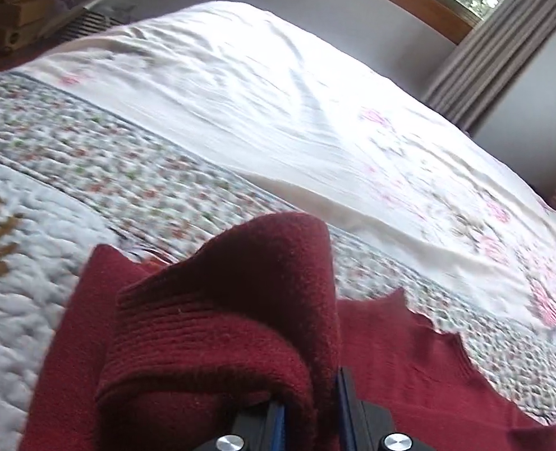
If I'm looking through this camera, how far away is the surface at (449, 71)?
52 in
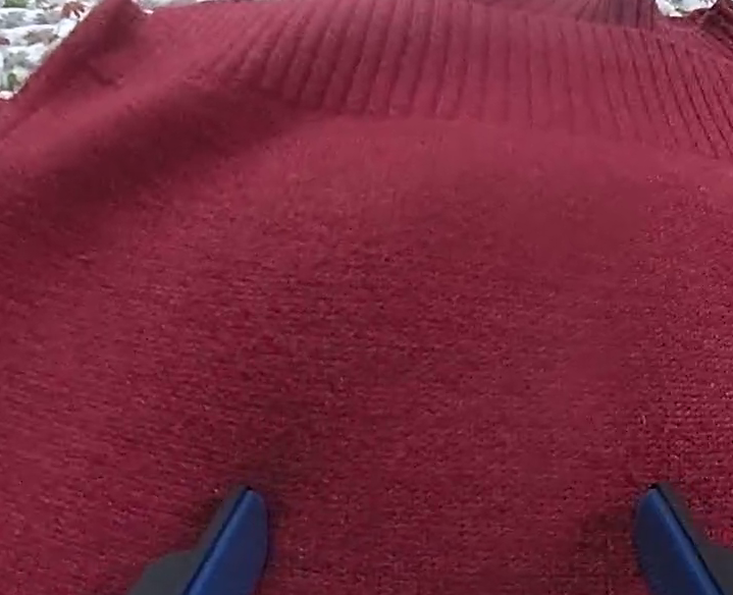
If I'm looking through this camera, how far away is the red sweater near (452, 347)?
5 in
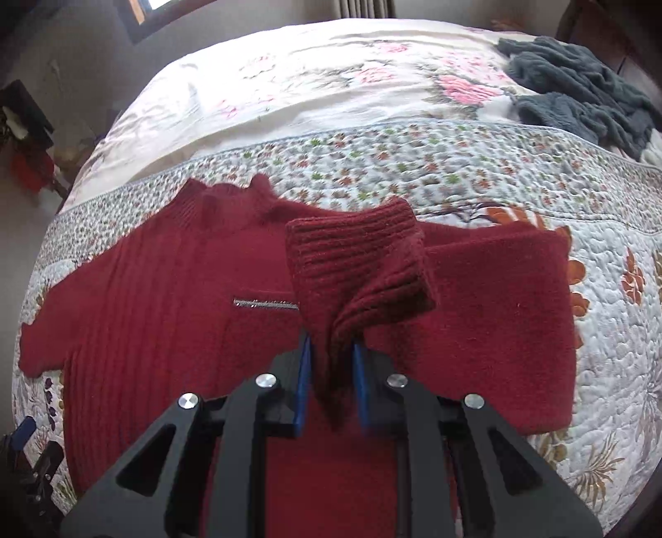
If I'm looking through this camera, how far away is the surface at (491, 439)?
2 in
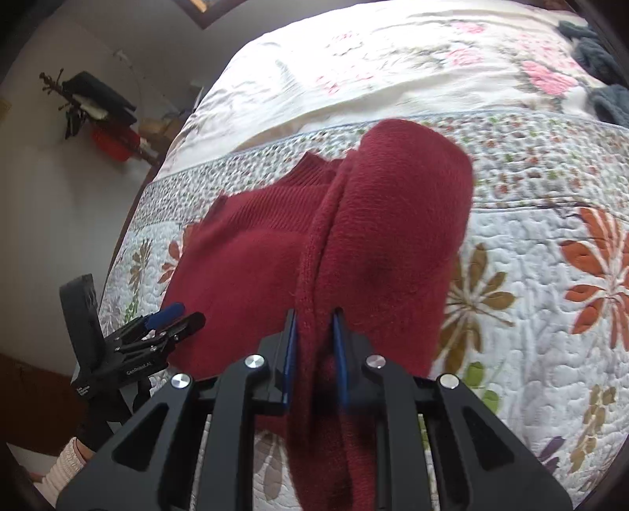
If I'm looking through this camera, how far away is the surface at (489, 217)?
8 in
